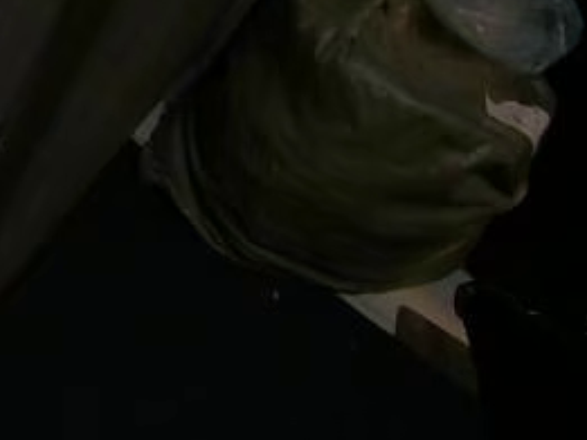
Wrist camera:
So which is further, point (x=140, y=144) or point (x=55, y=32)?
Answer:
point (x=140, y=144)
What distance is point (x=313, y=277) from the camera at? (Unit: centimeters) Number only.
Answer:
131.7
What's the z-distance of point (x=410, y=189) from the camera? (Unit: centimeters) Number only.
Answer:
119.6
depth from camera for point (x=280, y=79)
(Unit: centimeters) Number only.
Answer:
118.2
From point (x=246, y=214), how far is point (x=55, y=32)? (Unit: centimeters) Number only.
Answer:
81.3
